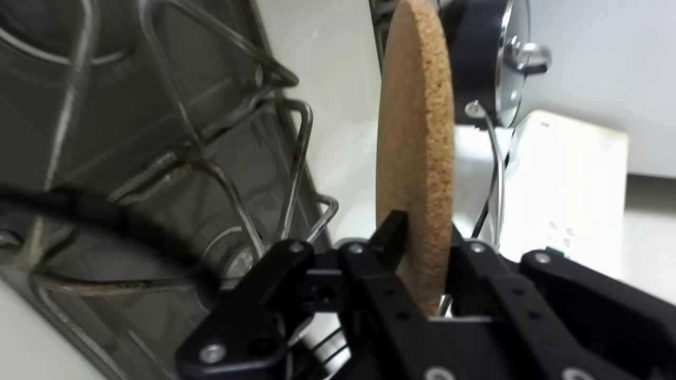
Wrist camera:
Query: Seen from the camera, which is farther off, pixel x=60, y=208 or pixel x=388, y=241?
Result: Of pixel x=60, y=208 and pixel x=388, y=241, the one with the larger depth is pixel x=60, y=208.
Query: Seen from the camera, which is farther off, pixel x=594, y=279 or pixel x=149, y=44?
Result: Of pixel x=594, y=279 and pixel x=149, y=44, the one with the larger depth is pixel x=149, y=44.
Query: Seen from the camera, which is farther off, pixel x=655, y=326 or pixel x=31, y=62?
Result: Of pixel x=655, y=326 and pixel x=31, y=62, the one with the larger depth is pixel x=31, y=62.
Query: From where this photo was taken, how far away is pixel x=71, y=311 in millimeters?
Result: In camera coordinates, pixel x=71, y=311 has a depth of 220 millimetres.
Query: Quick check: how far is pixel x=60, y=208 from pixel x=149, y=44 in millimeters?
Result: The straight-line distance between pixel x=60, y=208 and pixel x=149, y=44 is 104 millimetres.
Query: Judging from the image, how far is pixel x=31, y=62 from pixel x=655, y=326 in millimeters?
Result: The direct distance between pixel x=31, y=62 and pixel x=655, y=326 works out to 259 millimetres.
